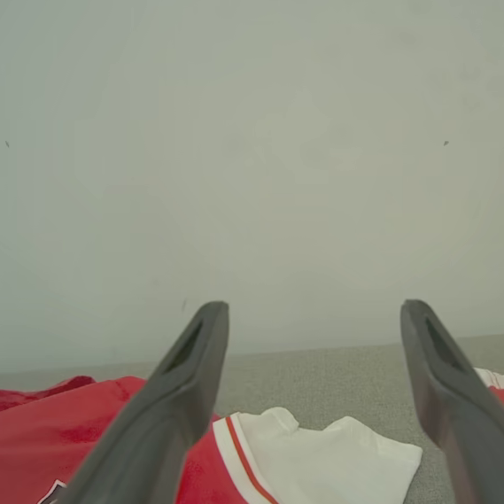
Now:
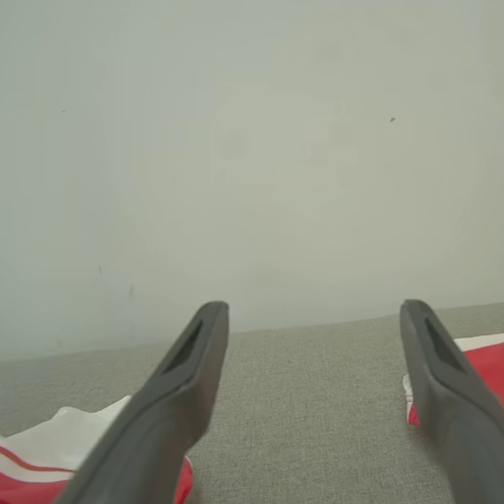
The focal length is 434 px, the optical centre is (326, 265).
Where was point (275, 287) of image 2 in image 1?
[322, 305]
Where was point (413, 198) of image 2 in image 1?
[463, 222]
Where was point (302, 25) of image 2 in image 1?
[359, 52]
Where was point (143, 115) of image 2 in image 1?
[204, 138]
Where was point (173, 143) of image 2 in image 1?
[231, 164]
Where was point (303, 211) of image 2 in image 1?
[353, 232]
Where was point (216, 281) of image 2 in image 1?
[266, 297]
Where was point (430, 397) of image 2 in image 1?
on the gripper
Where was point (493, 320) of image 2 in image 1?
out of view
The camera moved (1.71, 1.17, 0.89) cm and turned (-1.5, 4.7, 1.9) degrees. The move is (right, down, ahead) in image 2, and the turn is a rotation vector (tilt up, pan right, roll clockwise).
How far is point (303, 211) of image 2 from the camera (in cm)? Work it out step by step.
Same point in image 1: (353, 232)
Lens distortion: small
With the camera's turn undone = (353, 232) rotated by (1.5, -4.7, -1.9) degrees = (316, 220)
Shift in x = 316 - 303 = 13 px
Pixels from centre = 316 - 326 = -10 px
Depth = (focal length * move right - pixels from centre * move ahead) / shift = (434 * 1.71 - (-10) * 0.89) / 13 = (742.14 - (-8.9)) / 13 = 751.04 / 13 = 57.8 cm
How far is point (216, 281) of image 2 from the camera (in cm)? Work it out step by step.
Same point in image 1: (266, 297)
Lens distortion: small
With the camera's turn undone = (266, 297) rotated by (1.5, -4.7, -1.9) degrees = (230, 289)
Shift in x = 230 - 216 = 14 px
Pixels from centre = 230 - 326 = -96 px
Depth = (focal length * move right - pixels from centre * move ahead) / shift = (434 * 1.71 - (-96) * 0.89) / 14 = (742.14 - (-85.44)) / 14 = 827.58 / 14 = 59.1 cm
